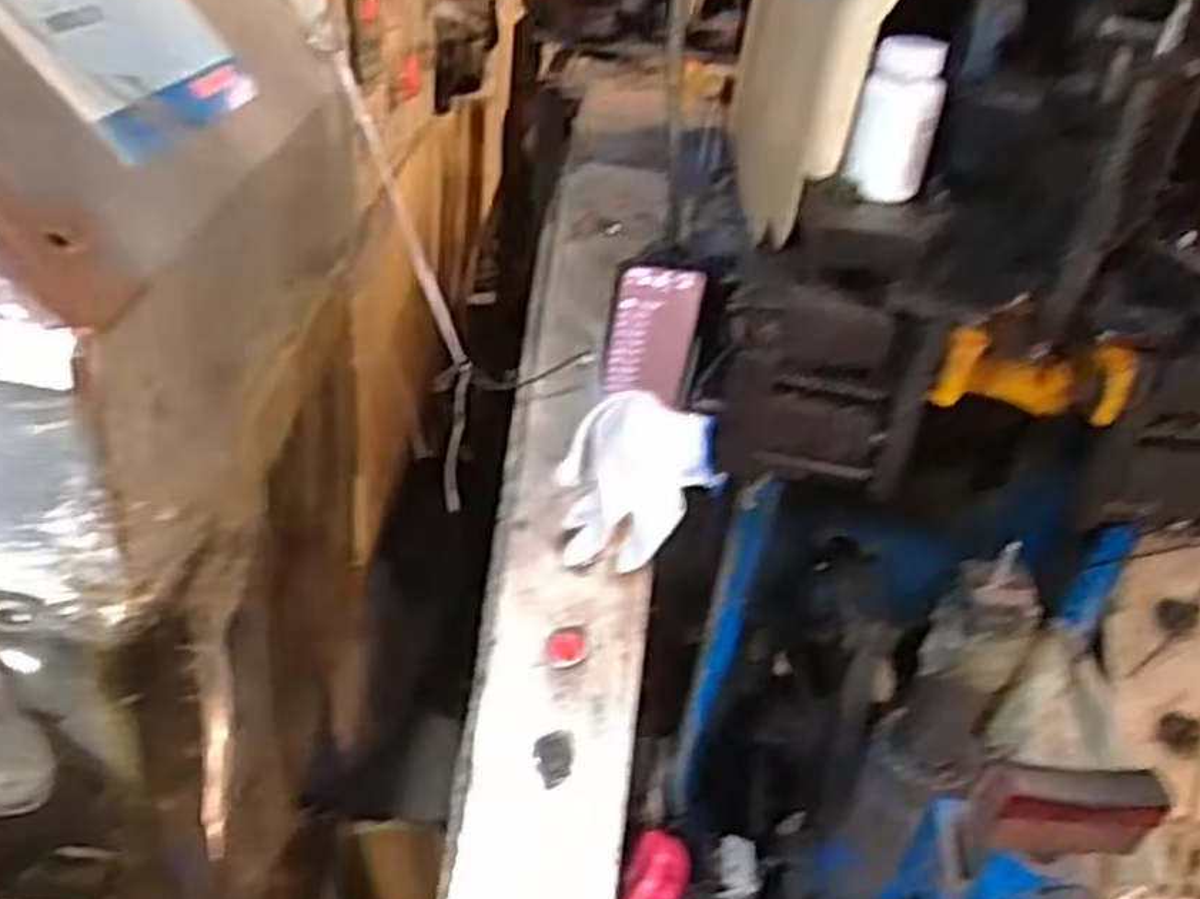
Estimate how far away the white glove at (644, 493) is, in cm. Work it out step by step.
Edges: (629, 390), (629, 574)
True size ~ 13.1 cm
Size in the image = 574 - 390 = 184 px
Focal length ~ 1060 px
Depth = focal length * true size / size in the image = 1060 * 13.1 / 184 = 75.5 cm
